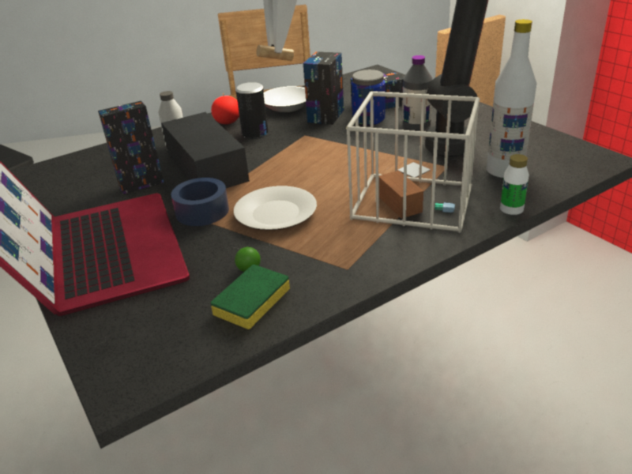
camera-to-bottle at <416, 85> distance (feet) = 4.5
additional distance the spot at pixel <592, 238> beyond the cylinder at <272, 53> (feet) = 4.7
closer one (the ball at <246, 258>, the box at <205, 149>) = ball
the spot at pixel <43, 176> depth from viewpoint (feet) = 4.5
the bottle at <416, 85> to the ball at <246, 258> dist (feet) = 2.2
